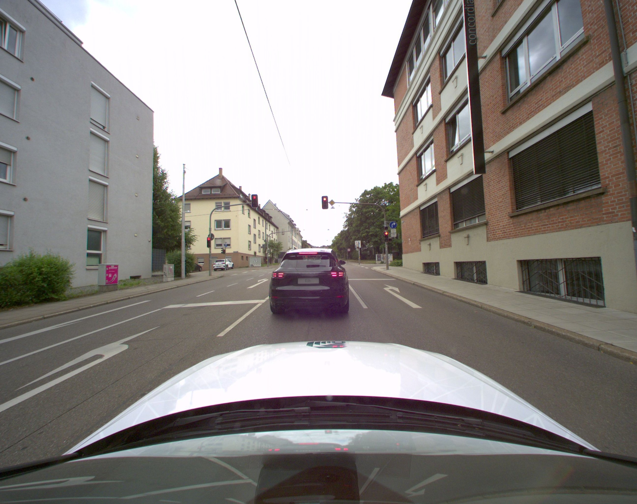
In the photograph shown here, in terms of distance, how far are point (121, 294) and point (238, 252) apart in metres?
27.2

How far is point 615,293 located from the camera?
5.29 meters

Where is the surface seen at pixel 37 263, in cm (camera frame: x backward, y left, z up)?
(-861, 1030, -47)

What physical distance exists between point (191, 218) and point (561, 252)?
138 ft

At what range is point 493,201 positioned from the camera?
29.6ft

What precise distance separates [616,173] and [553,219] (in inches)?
66.6

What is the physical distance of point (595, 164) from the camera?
5.60 meters

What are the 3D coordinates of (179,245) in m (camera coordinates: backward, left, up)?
(-21.30, 12.81, 0.47)

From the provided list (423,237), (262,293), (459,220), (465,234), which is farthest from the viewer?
(423,237)

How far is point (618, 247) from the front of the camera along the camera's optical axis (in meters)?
5.23

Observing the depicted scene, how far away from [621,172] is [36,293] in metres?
17.3

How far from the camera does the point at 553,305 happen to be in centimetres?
582

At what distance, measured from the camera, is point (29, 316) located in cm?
704

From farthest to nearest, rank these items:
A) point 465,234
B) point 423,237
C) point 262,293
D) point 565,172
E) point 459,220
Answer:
point 423,237 → point 459,220 → point 465,234 → point 262,293 → point 565,172

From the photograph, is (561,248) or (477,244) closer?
(561,248)

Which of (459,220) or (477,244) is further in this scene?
(459,220)

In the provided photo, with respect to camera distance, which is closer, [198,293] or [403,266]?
[198,293]

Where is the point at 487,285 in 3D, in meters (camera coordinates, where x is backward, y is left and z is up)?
(-9.10, -6.27, -1.32)

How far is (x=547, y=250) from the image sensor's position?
22.6 feet

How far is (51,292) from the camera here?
899 centimetres

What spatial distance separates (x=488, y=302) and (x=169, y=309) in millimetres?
9213

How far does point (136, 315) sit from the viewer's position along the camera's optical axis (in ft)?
22.0

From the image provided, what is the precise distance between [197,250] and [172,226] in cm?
1878
